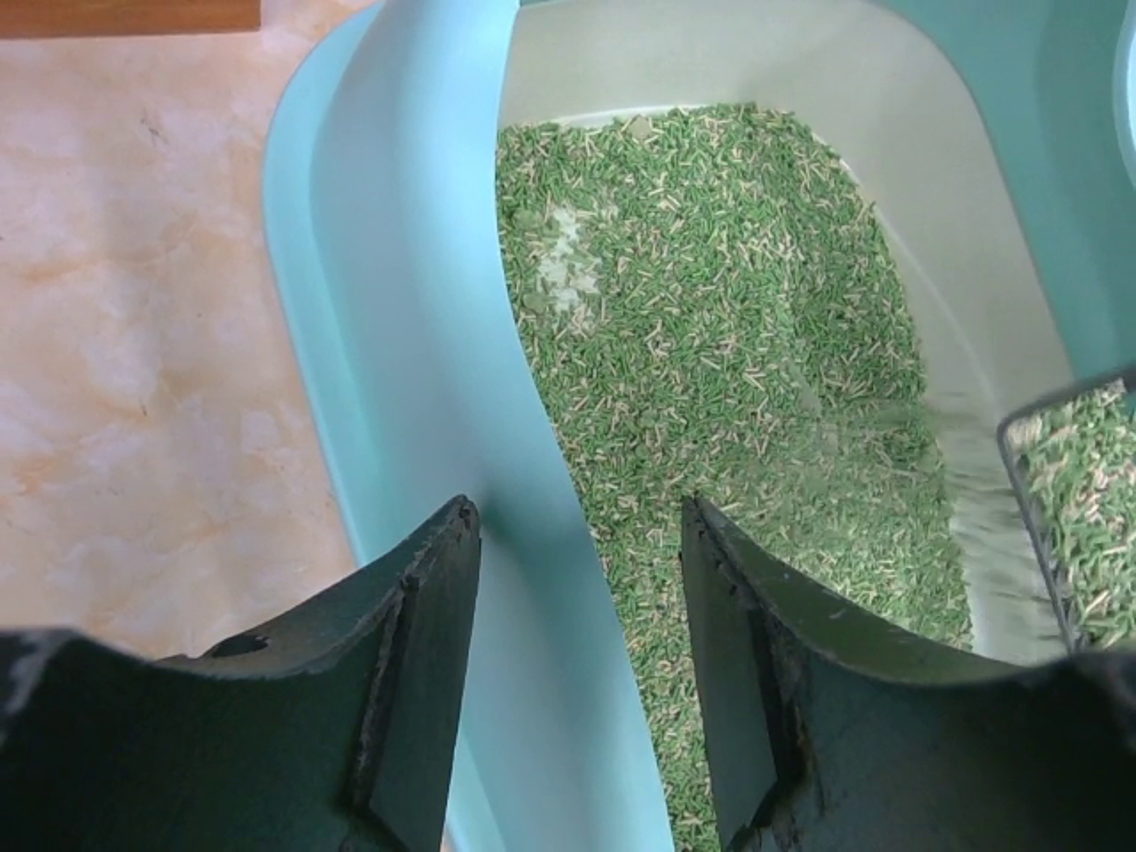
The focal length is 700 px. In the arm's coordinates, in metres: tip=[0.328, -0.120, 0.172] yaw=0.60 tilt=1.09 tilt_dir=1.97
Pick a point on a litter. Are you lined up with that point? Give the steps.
Litter: pixel (746, 355)
Spot straight below the gripper: (581, 516)
Error right in the picture ≈ 0.138 m
Error up in the picture ≈ 0.088 m
Picture right, in the arm's axes = (cos(yaw), sin(yaw)) = (cos(0.60), sin(0.60)) = (0.825, 0.565)
Picture up, in the arm's axes = (-sin(yaw), cos(yaw)) = (-0.565, 0.825)
Move = error right × picture right + error up × picture up = 0.138 × (0.825, 0.565) + 0.088 × (-0.565, 0.825) = (0.064, 0.151) m
Goal = tip + move = (0.328, -0.120) + (0.064, 0.151) = (0.392, 0.031) m
Length of the move = √(0.064² + 0.151²) = 0.164 m
Lined up (within 0.02 m)? 0.164 ≥ 0.02, so no
